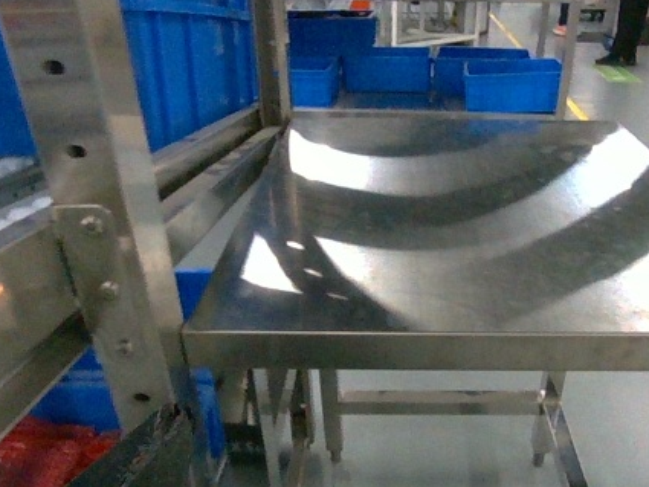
**Question:** Is point 29,90 less than 6 inches out from the lens?
A: No
B: Yes
**Answer:** A

**Question:** Depth comparison between the small steel table @ 494,254 and point 55,348: which is farther?
A: the small steel table @ 494,254
B: point 55,348
**Answer:** A

**Question:** Is point 199,350 in front of point 594,135, as seen from the camera?
A: Yes
B: No
**Answer:** A

**Question:** Does point 203,99 appear closer to the camera than point 0,412 in this picture?
A: Yes
B: No
**Answer:** B

**Question:** Depth of point 261,472 from the viewer?
A: 23.2 inches
B: 46.4 inches
C: 185.4 inches
D: 92.7 inches
**Answer:** A

